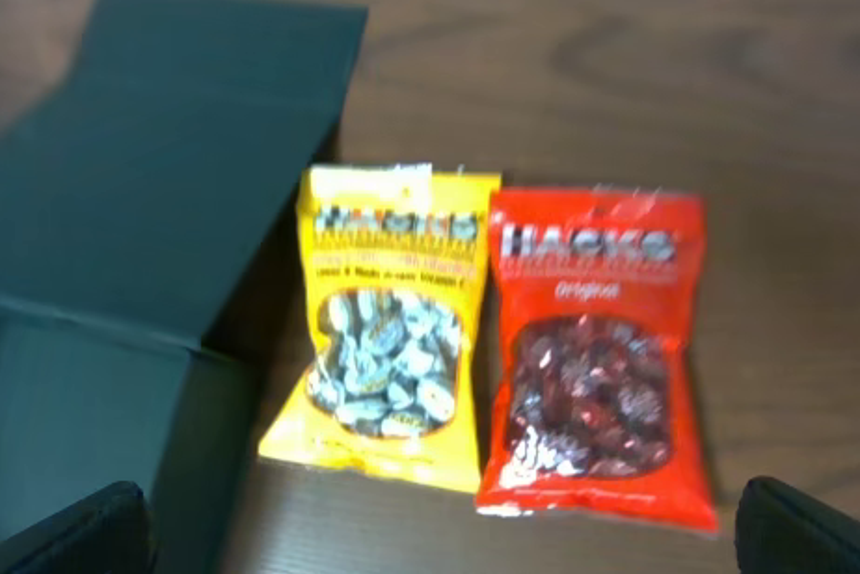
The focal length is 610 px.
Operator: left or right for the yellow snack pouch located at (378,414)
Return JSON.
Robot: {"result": "left"}
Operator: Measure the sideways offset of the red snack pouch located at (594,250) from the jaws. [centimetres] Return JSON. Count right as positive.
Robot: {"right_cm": 8.1}
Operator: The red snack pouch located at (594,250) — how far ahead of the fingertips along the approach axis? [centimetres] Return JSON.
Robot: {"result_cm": 22.3}
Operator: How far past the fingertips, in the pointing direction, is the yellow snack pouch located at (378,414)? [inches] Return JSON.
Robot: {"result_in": 7.2}
